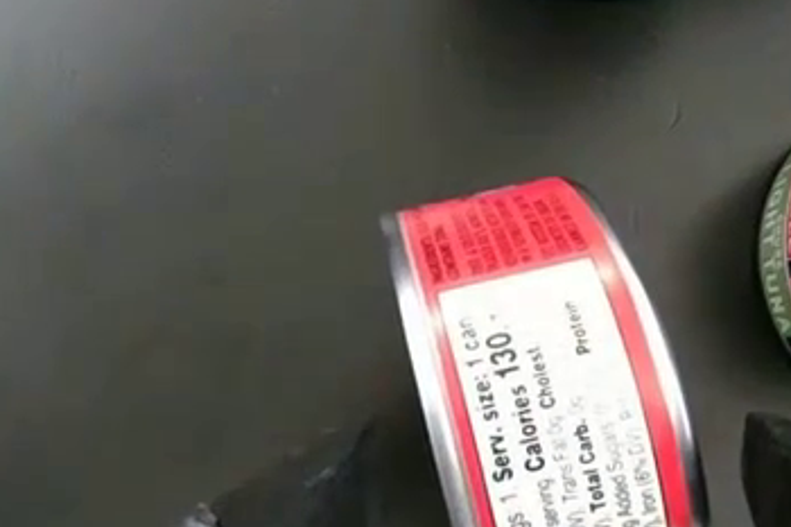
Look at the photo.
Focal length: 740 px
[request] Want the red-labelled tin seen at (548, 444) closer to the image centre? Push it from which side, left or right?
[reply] right
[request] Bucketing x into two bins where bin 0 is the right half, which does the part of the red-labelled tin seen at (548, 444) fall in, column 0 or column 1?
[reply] column 0
